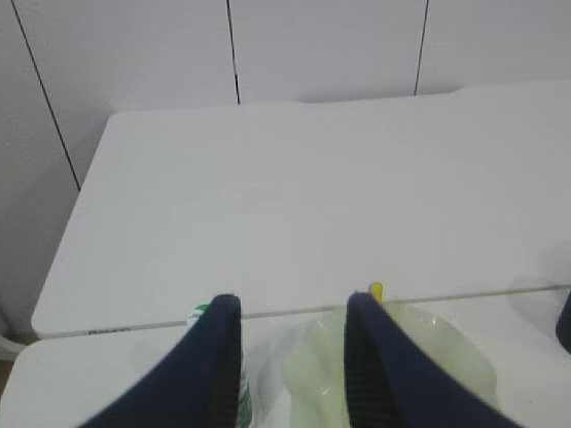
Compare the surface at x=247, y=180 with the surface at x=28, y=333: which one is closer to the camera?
surface at x=247, y=180
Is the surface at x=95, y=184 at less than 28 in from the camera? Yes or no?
no
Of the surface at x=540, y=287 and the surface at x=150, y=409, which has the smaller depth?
surface at x=150, y=409
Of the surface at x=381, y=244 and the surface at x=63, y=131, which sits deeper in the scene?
surface at x=63, y=131
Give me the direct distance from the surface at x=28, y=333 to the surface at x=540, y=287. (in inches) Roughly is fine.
56
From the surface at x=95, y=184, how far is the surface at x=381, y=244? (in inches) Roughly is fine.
20
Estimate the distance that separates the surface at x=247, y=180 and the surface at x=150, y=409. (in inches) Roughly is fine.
32
